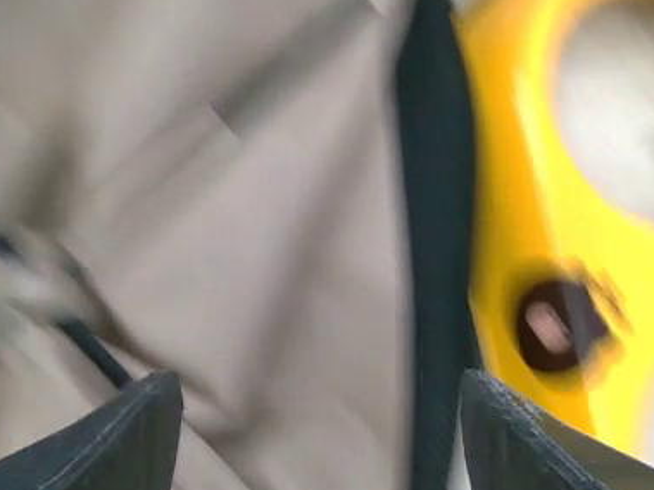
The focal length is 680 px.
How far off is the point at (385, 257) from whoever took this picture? Approximately 29.1cm.
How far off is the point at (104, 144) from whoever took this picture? Approximately 22.8cm.
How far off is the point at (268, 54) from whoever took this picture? Approximately 25.6cm.
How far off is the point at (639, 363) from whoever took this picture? Approximately 29.1cm.
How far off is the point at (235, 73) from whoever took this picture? Approximately 24.5cm.
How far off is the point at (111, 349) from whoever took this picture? Approximately 22.6cm.
